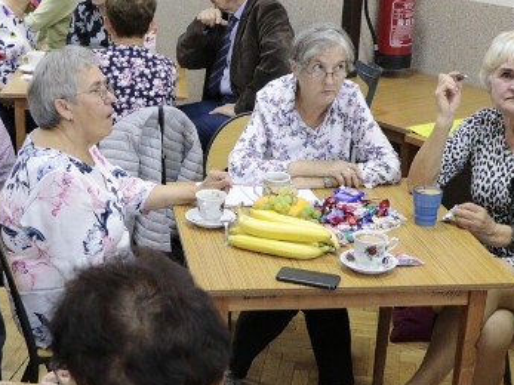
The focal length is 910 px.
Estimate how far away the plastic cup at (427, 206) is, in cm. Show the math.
Opposite edges: (426, 186), (426, 227)
Real span ~ 12.9 cm
Apparent span = 227 - 186 = 41 px
Distance from the camera = focal length * real span / apparent span = 910 * 12.9 / 41 = 286.3 cm
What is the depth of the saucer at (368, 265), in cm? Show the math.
Opposite edges: (338, 259), (398, 264)
Real span ~ 17.0 cm
Apparent span = sqrt((398 - 338)**2 + (264 - 259)**2) = 60 px
Distance from the camera = focal length * real span / apparent span = 910 * 17.0 / 60 = 257.8 cm
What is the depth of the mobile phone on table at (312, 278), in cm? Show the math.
Opposite edges: (276, 272), (340, 283)
Real span ~ 17.6 cm
Apparent span = sqrt((340 - 276)**2 + (283 - 272)**2) = 65 px
Distance from the camera = focal length * real span / apparent span = 910 * 17.6 / 65 = 246.4 cm
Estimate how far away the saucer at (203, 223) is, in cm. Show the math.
Opposite edges: (182, 216), (236, 217)
Real span ~ 16.7 cm
Apparent span = sqrt((236 - 182)**2 + (217 - 216)**2) = 54 px
Distance from the camera = focal length * real span / apparent span = 910 * 16.7 / 54 = 281.4 cm
